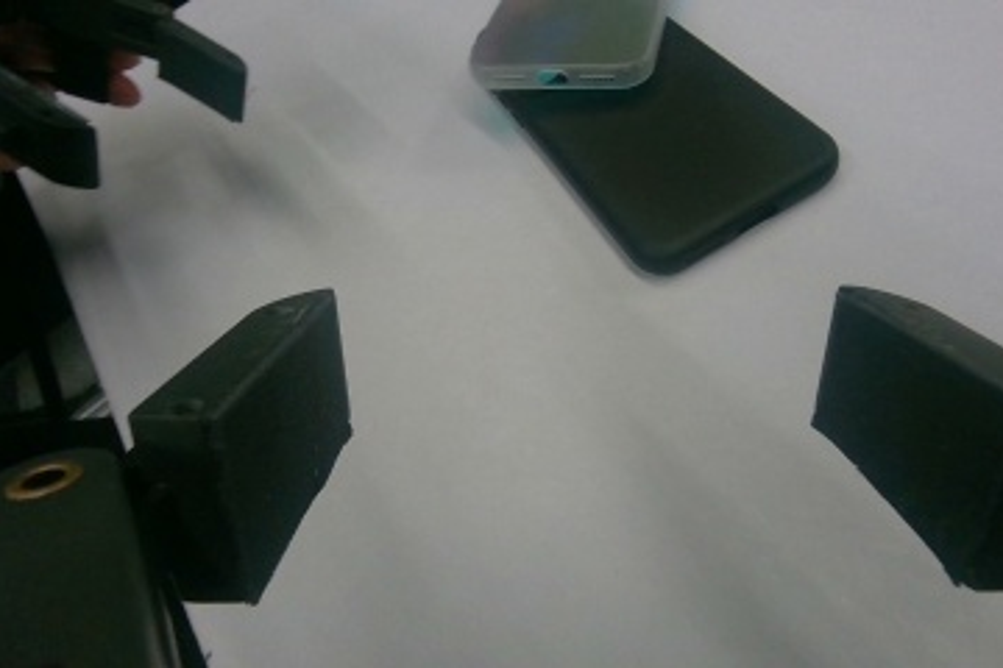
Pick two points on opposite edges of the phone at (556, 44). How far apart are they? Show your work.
Real size ≈ 7.4 cm
Edge pixels: (475, 44), (656, 44)
Size in pixels = 656 - 475 = 181 px
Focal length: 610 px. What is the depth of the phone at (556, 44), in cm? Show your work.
Depth = focal length · real size / size in pixels = 610 · 7.4 / 181 = 24.9 cm
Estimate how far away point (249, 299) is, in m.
0.249
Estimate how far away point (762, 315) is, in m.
0.181
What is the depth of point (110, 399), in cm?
24.5
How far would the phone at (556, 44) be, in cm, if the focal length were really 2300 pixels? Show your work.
Depth = focal length · real size / size in pixels = 2300 · 7.4 / 181 = 94.0 cm
